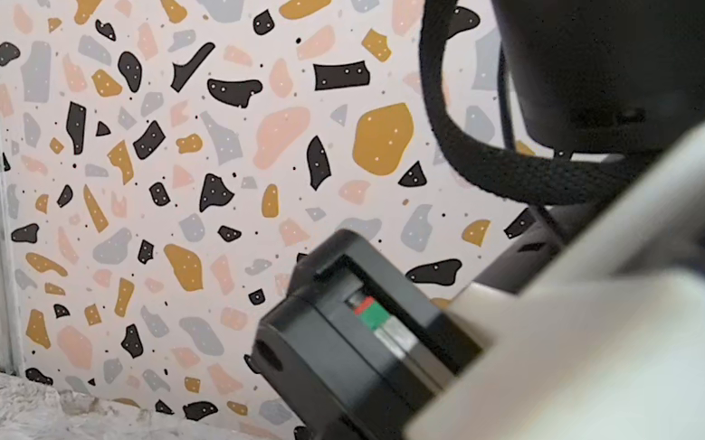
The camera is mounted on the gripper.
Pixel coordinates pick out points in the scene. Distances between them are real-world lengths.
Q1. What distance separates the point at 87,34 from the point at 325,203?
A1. That's roughly 326 mm.

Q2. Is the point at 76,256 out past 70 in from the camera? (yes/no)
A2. No.

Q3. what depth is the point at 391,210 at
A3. 656 mm from the camera.

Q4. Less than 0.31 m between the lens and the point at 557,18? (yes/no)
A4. Yes.

